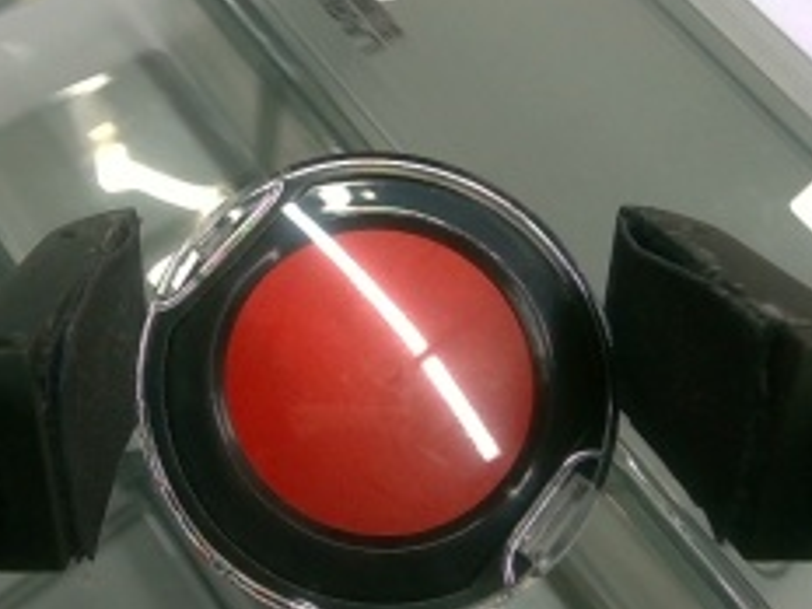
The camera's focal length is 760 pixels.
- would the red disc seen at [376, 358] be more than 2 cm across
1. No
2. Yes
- 2
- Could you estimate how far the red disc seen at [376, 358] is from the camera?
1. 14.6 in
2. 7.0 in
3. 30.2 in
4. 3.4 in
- 4
